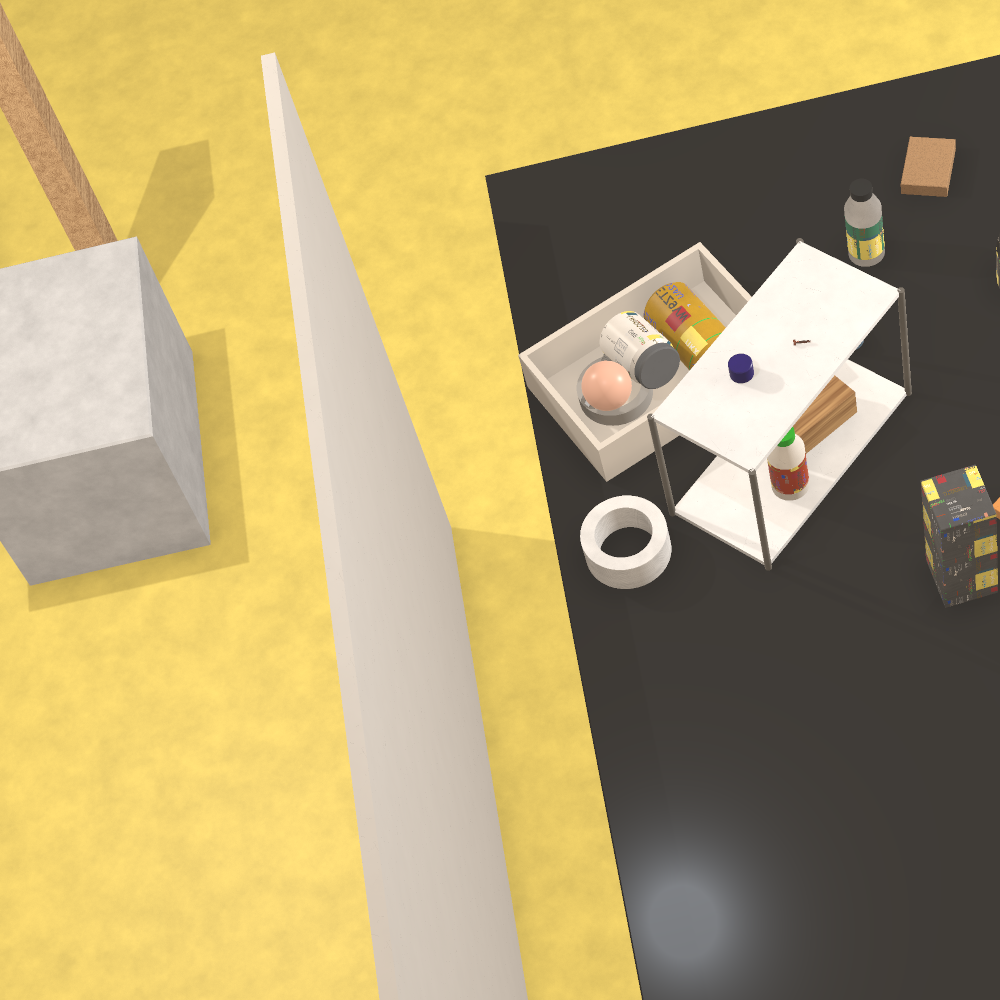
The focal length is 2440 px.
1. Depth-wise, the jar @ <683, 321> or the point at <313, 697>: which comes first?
Going with the jar @ <683, 321>.
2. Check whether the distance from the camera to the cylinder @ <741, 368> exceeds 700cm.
No
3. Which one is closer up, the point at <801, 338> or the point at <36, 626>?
The point at <801, 338> is nearer the lens.
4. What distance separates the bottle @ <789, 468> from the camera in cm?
Roughly 312cm.
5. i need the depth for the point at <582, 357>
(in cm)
The point at <582, 357> sits about 338cm away.
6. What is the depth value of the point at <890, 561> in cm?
I'd estimate 312cm.
